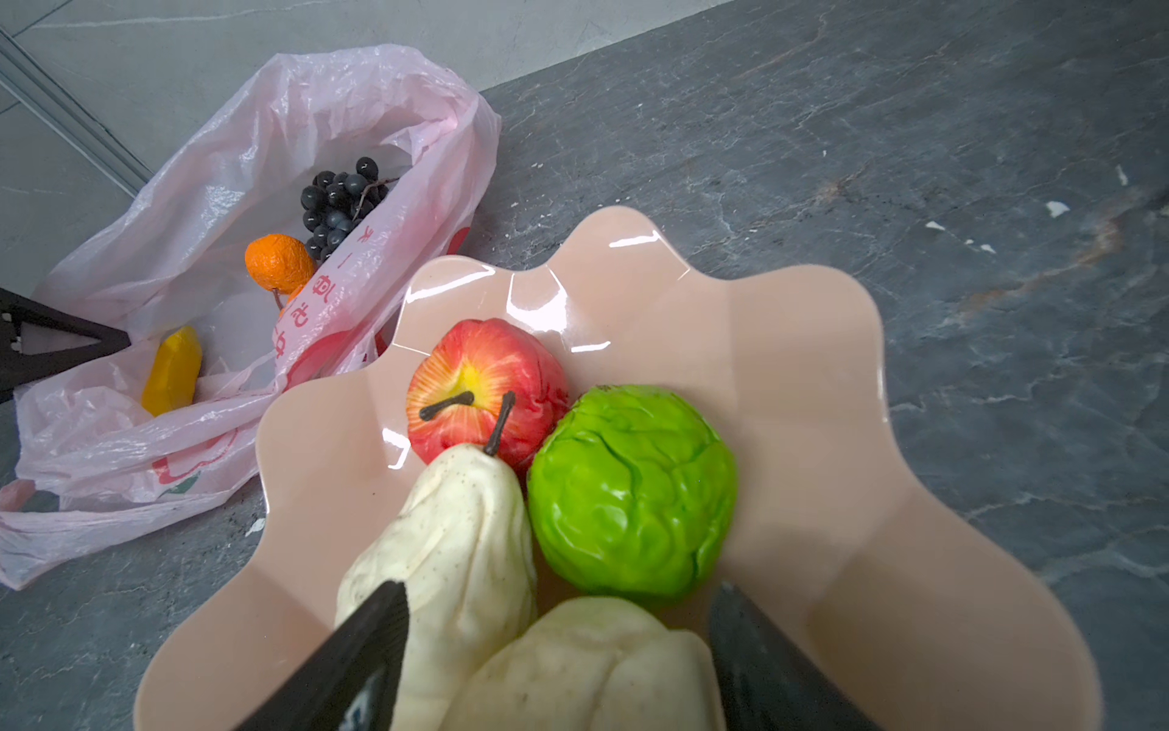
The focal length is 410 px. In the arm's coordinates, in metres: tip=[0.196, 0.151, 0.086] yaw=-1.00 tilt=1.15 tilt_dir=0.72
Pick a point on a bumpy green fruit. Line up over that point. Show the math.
Bumpy green fruit: at (631, 478)
Spot straight below the gripper: (567, 607)
Error right in the image ≈ 0.019 m
Error up in the image ≈ 0.029 m
Image right, in the arm's axes = (cos(yaw), sin(yaw)) = (cos(-1.00), sin(-1.00)) = (0.540, -0.841)
Image up, in the arm's axes = (-sin(yaw), cos(yaw)) = (0.841, 0.540)
Move = error right × image right + error up × image up = 0.019 × (0.540, -0.841) + 0.029 × (0.841, 0.540) = (0.035, 0.000) m
New position = tip + move = (0.196, 0.151) + (0.035, 0.000) = (0.231, 0.151) m
Length of the move = √(0.035² + 0.000²) = 0.035 m
Lined up before moving (within 0.02 m)? 0.035 ≥ 0.02, so no
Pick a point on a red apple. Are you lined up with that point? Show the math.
Red apple: at (484, 361)
Spot straight below the gripper: (567, 607)
Error right in the image ≈ -0.029 m
Error up in the image ≈ 0.076 m
Image right, in the arm's axes = (cos(yaw), sin(yaw)) = (cos(-1.00), sin(-1.00)) = (0.540, -0.841)
Image up, in the arm's axes = (-sin(yaw), cos(yaw)) = (0.841, 0.540)
Move = error right × image right + error up × image up = -0.029 × (0.540, -0.841) + 0.076 × (0.841, 0.540) = (0.048, 0.065) m
New position = tip + move = (0.196, 0.151) + (0.048, 0.065) = (0.244, 0.216) m
Length of the move = √(0.048² + 0.065²) = 0.081 m
Lined up (within 0.02 m)? 0.081 ≥ 0.02, so no
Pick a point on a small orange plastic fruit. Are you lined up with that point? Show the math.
Small orange plastic fruit: at (277, 260)
Spot straight below the gripper: (567, 607)
Error right in the image ≈ -0.257 m
Error up in the image ≈ 0.259 m
Image right, in the arm's axes = (cos(yaw), sin(yaw)) = (cos(-1.00), sin(-1.00)) = (0.540, -0.841)
Image up, in the arm's axes = (-sin(yaw), cos(yaw)) = (0.841, 0.540)
Move = error right × image right + error up × image up = -0.257 × (0.540, -0.841) + 0.259 × (0.841, 0.540) = (0.079, 0.356) m
New position = tip + move = (0.196, 0.151) + (0.079, 0.356) = (0.275, 0.507) m
Length of the move = √(0.079² + 0.356²) = 0.365 m
Lined up (within 0.02 m)? 0.365 ≥ 0.02, so no
